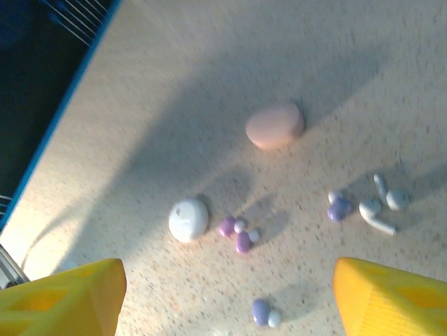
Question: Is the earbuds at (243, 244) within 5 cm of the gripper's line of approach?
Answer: no

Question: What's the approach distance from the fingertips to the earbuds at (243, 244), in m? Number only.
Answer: 0.135

